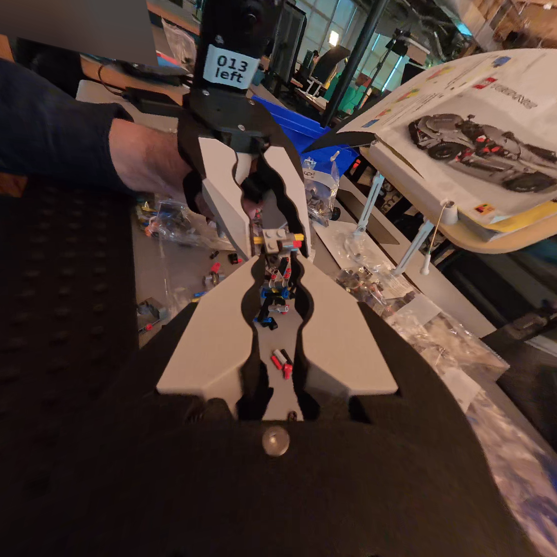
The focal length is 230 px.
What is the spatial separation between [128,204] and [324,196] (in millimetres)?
386

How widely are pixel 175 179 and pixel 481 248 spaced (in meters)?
0.355

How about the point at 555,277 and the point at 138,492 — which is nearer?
the point at 138,492

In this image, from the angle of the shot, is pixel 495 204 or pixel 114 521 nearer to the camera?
pixel 114 521

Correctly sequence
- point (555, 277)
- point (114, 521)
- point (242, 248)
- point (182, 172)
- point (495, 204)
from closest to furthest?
point (114, 521)
point (242, 248)
point (182, 172)
point (495, 204)
point (555, 277)

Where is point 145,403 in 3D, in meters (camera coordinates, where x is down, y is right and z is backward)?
(0.032, -0.034, -0.060)

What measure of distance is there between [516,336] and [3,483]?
0.589 m

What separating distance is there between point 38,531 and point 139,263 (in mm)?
263

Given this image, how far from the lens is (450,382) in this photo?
0.311m

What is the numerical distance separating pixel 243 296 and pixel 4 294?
0.705ft

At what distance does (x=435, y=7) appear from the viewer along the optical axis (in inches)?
170.89

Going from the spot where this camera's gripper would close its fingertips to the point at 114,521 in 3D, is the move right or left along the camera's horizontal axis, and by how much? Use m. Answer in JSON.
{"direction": "left", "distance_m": 0.028}

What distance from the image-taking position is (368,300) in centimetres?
37.9

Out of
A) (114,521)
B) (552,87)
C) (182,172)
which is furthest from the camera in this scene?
(552,87)

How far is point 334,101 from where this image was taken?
3.400ft

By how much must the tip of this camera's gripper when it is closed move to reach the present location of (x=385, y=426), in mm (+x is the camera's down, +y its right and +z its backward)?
(50, 25, 97)

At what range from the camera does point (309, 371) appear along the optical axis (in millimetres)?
70

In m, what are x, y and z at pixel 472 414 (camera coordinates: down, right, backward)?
(0.166, 0.238, -0.287)

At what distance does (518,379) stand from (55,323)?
59.2cm

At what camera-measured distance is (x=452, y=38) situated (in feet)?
15.369

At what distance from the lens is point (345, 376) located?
66 millimetres

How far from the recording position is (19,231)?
21.8 centimetres

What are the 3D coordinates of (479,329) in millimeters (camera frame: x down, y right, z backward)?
(105, 413, -481)

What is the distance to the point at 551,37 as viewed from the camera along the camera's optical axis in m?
4.041

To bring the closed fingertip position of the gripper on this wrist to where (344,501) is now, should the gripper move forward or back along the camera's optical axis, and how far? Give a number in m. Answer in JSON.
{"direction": "back", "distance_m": 0.111}

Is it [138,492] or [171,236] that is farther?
[171,236]

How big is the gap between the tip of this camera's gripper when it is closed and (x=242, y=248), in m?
0.024
